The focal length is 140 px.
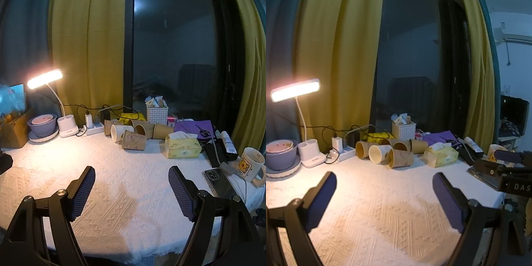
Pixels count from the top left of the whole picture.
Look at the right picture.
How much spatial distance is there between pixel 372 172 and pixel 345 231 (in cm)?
25.2

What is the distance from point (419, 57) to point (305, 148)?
40.67 inches

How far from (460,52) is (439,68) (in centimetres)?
26.8

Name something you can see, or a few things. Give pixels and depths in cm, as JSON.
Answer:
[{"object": "brown cup", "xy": [401, 158], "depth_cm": 48.5}, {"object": "white-clothed table", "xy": [375, 217], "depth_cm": 27.7}, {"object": "white cup", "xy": [379, 153], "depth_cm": 50.9}, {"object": "lit desk lamp", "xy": [296, 91], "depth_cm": 29.6}]

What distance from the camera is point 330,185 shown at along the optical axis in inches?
3.70

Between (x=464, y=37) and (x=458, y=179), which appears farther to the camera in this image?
(x=464, y=37)

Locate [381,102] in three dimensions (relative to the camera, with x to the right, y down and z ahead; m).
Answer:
(-0.104, -0.184, 0.814)

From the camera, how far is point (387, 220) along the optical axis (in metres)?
0.272

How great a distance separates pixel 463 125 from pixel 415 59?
27.56 inches

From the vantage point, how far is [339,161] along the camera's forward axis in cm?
51.0

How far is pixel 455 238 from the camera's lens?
0.720ft

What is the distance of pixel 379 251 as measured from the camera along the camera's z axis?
0.190m

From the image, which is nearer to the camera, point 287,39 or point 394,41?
point 287,39

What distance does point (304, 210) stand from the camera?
0.060m

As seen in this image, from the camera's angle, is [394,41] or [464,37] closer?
[394,41]

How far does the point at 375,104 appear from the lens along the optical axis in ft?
2.298

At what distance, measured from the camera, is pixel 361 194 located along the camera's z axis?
351mm

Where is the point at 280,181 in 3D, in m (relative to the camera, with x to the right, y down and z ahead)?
(-0.380, 0.157, 0.307)
